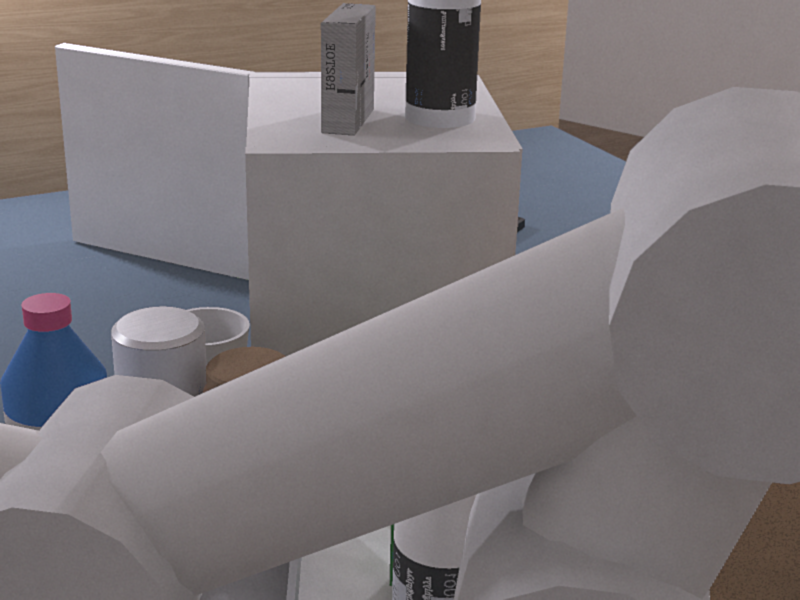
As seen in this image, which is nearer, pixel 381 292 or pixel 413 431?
pixel 413 431

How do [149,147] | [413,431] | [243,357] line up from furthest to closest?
[149,147] > [243,357] > [413,431]

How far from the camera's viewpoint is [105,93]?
1.251 metres

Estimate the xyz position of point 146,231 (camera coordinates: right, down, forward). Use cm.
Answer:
(-26.4, -7.1, 129.6)

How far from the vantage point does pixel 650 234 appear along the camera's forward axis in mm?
410

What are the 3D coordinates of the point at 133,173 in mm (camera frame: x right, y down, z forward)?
(-273, -129, 1274)

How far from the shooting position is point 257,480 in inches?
19.94

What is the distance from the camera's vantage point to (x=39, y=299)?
796mm

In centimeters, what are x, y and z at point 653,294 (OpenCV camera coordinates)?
(8.3, -0.2, 40.9)

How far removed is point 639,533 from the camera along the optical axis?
469 millimetres

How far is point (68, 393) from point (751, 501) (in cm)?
46.8

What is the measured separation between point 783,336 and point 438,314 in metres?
0.135

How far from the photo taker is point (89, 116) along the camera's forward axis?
127.1 cm

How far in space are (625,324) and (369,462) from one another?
0.126 metres

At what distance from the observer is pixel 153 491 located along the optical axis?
1.733ft

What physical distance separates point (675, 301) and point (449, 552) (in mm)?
324

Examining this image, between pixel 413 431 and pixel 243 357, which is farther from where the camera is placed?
pixel 243 357

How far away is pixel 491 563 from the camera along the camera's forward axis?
500 mm

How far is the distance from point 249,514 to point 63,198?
1.037m

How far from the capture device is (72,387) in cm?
79.0

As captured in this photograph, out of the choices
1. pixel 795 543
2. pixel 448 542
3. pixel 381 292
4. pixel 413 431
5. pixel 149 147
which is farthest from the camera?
pixel 149 147

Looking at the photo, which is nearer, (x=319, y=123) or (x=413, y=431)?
(x=413, y=431)

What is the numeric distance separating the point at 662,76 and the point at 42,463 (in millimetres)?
4026
